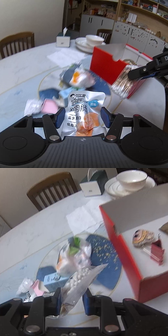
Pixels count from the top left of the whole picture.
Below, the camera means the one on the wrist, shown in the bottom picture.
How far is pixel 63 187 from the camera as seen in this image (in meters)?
1.146

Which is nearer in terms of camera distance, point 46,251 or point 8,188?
point 46,251

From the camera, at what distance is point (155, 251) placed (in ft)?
0.810

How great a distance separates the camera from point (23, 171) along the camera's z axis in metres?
0.952

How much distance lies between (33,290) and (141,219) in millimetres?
356

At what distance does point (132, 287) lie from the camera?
25.2 centimetres

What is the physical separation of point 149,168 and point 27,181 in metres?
1.447

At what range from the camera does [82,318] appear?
10.00 inches

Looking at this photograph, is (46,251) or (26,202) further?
(26,202)

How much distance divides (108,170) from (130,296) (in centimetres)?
133.4

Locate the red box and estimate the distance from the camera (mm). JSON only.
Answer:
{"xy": [138, 273], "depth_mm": 163}

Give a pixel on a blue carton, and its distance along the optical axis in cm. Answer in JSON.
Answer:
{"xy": [54, 280], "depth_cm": 30.0}

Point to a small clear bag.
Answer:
[24, 285]

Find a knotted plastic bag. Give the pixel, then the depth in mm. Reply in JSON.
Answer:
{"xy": [74, 255], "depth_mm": 295}

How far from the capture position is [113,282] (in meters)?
0.284

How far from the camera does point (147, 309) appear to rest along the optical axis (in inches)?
2.81

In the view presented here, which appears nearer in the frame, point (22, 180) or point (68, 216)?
point (68, 216)

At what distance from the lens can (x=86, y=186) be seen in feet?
1.732

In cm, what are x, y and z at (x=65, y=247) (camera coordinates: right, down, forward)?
(-4.1, -1.0, 29.9)

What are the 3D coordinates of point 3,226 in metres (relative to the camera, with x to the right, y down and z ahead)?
(-0.769, -0.261, 1.105)

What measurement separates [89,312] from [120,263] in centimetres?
22.3
